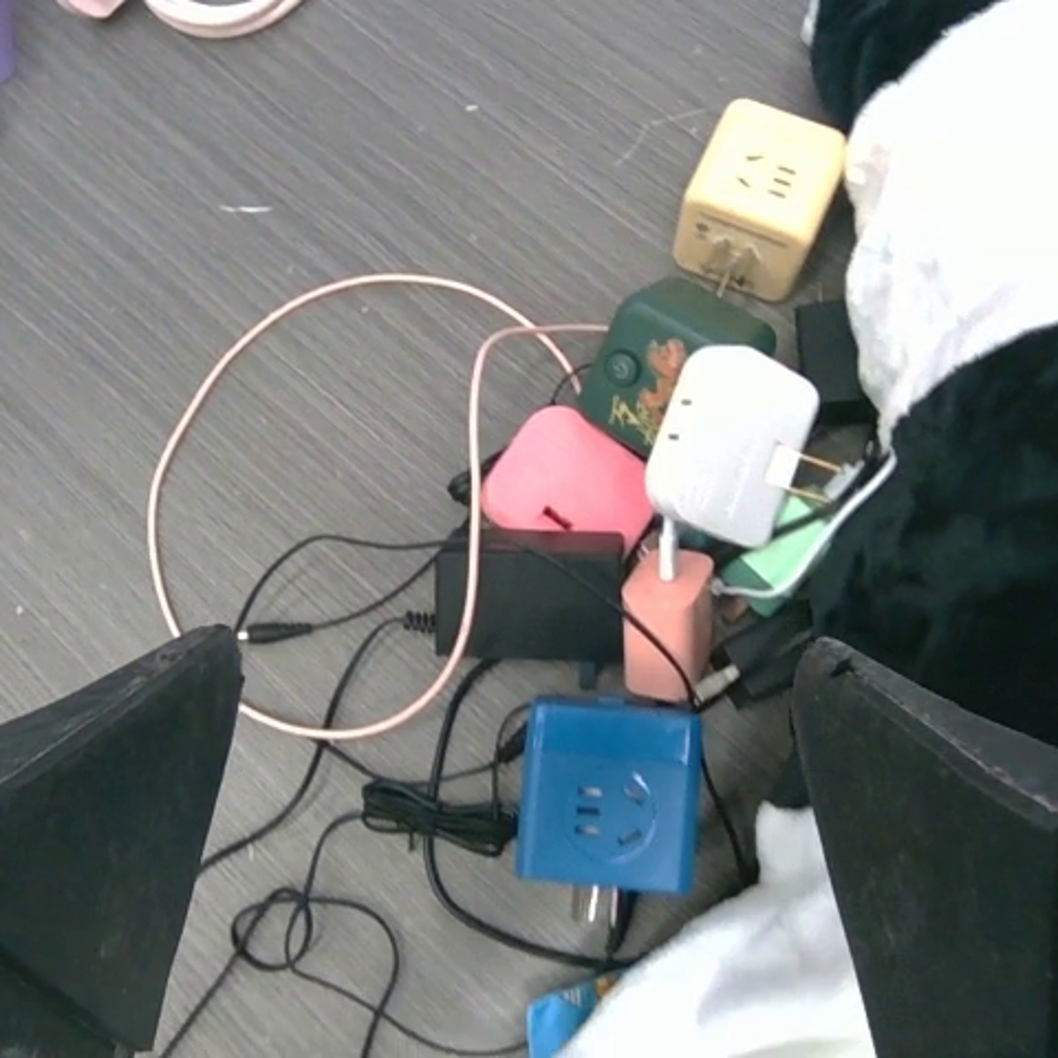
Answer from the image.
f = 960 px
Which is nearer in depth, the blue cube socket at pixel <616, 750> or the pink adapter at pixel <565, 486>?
In this photo, of the blue cube socket at pixel <616, 750> and the pink adapter at pixel <565, 486>, the one closer to the camera is the blue cube socket.

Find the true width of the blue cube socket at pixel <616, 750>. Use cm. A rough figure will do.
The blue cube socket at pixel <616, 750> is roughly 6 cm across.

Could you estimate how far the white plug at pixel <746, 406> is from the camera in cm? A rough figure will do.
The white plug at pixel <746, 406> appears at a camera distance of 33 cm.

